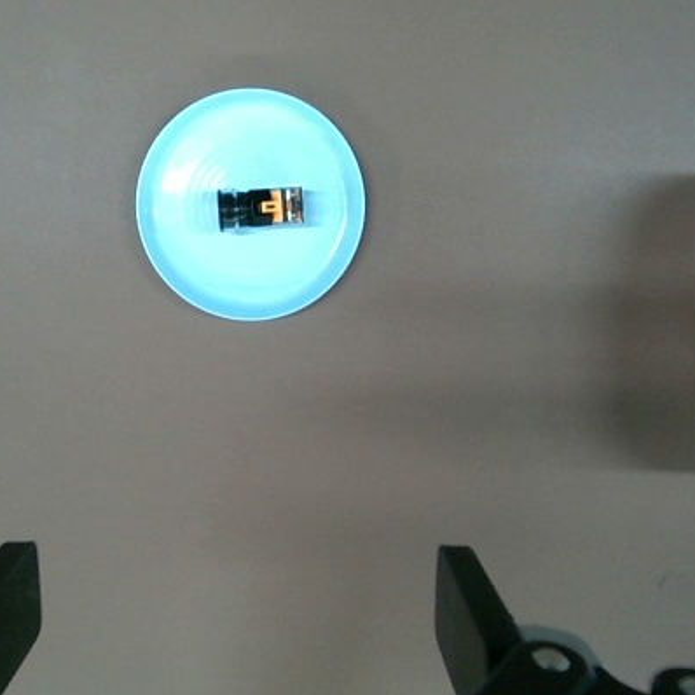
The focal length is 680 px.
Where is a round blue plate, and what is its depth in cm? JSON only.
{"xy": [185, 259], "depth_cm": 57.0}
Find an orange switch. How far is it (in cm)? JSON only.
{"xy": [262, 210], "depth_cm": 53.6}
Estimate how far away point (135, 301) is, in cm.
58.4
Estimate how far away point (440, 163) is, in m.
0.563
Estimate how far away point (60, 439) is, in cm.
60.3
